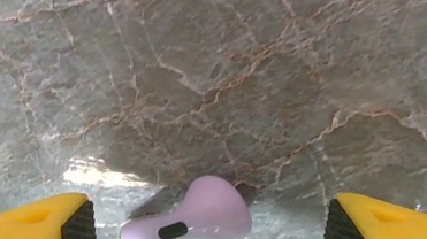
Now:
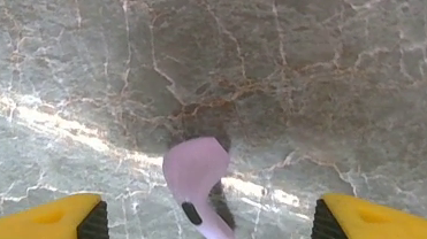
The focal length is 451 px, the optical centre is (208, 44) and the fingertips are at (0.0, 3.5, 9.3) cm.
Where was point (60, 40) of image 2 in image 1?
[60, 66]
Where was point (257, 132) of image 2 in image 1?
[290, 101]
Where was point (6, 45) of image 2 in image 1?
[11, 88]
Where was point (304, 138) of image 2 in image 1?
[345, 91]
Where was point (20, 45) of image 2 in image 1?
[24, 83]
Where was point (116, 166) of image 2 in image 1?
[156, 181]
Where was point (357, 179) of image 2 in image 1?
[423, 121]
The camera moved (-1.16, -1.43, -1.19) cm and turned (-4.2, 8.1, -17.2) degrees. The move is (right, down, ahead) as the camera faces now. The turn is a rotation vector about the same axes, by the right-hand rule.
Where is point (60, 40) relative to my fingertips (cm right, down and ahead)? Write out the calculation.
Match in image 1: (60, 66)
Lens distortion: small
Without the rotation = (60, 66) rotated by (4.2, -8.1, 17.2) degrees = (-9, -24)
Parallax in x = -9 − 60 = -69 px
Pixels from centre = -9 − 208 = -217 px
Depth = (focal length × move right − pixels from centre × move ahead) / parallax = (451 × (-1.16) − (-217) × (-1.19)) / (-69) = (-523.16 − 258.23) / (-69) = -781.39 / (-69) = 11.3 cm
Right of the camera = (x − centre x) × depth / focal length = (60 − 208) × 11.3 / 451 = -3.7 cm
Down from the camera = (y − centre y) × depth / focal length = (40 − 44) × 11.3 / 451 = -0.1 cm
From the fingertips = (right, down, depth) − fingertips = (-3.7, -0.1, 11.3) − (0.0, 3.5, 9.3) = (-3.7, -3.6, 2.0) cm
Between the fingers? no
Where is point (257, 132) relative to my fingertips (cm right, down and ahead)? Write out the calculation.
Match in image 1: (290, 101)
Lens distortion: small
Without the rotation = (290, 101) rotated by (4.2, -8.1, 17.2) degrees = (211, 79)
Parallax in y = 79 − 132 = -53 px
Pixels from centre = 79 − 44 = 35 px
Depth = (focal length × move down − pixels from centre × move ahead) / parallax = (451 × (-1.43) − 35 × (-1.19)) / (-53) = (-644.93 − (-41.65)) / (-53) = -603.28 / (-53) = 11.4 cm
Right of the camera = (x − centre x) × depth / focal length = (257 − 208) × 11.4 / 451 = 1.2 cm
Down from the camera = (y − centre y) × depth / focal length = (132 − 44) × 11.4 / 451 = 2.2 cm
From the fingertips = (right, down, depth) − fingertips = (1.2, 2.2, 11.4) − (0.0, 3.5, 9.3) = (1.2, -1.3, 2.1) cm
Between the fingers? no
